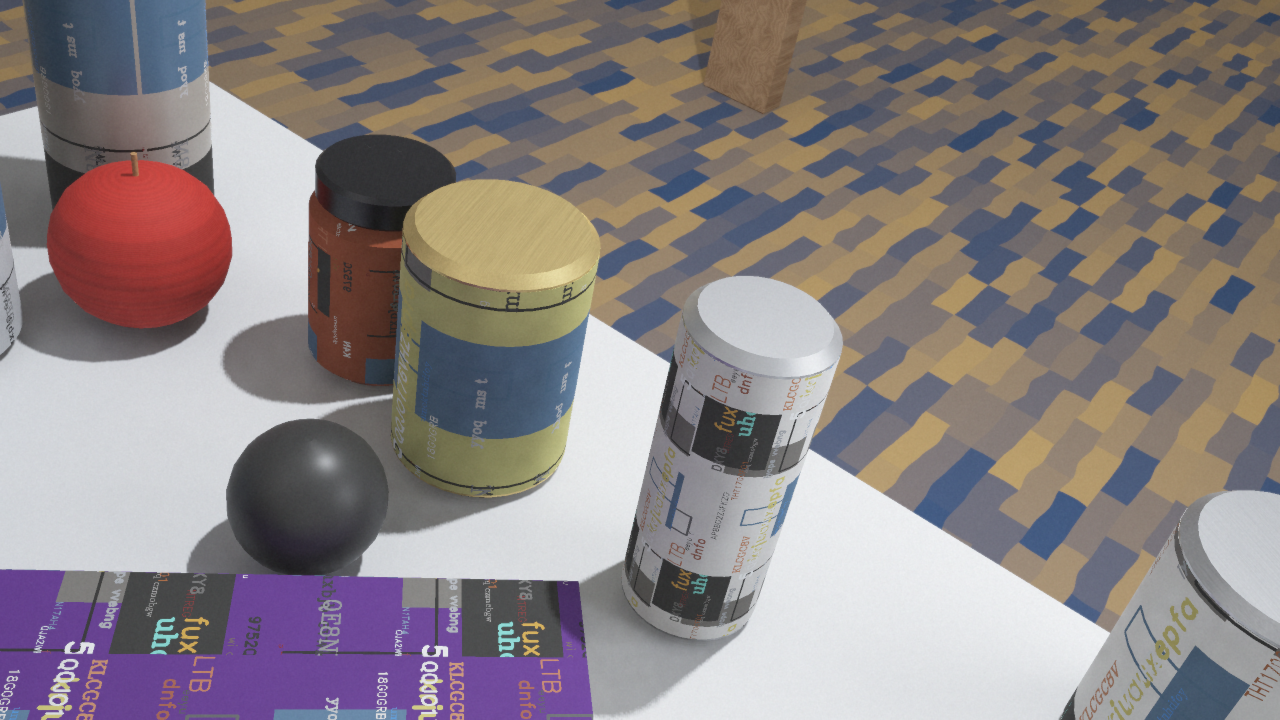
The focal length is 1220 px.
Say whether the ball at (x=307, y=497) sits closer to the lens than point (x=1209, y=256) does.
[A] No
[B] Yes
B

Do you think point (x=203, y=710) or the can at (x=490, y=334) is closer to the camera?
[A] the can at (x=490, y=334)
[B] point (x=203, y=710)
B

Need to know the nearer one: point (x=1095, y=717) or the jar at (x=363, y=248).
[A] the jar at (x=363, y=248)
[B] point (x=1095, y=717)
B

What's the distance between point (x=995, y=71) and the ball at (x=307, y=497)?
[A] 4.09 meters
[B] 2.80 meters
B

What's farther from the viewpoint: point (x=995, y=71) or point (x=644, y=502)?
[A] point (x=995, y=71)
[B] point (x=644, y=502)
A

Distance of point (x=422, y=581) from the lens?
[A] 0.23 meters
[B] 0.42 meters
B

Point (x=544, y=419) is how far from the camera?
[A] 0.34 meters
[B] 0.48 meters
B

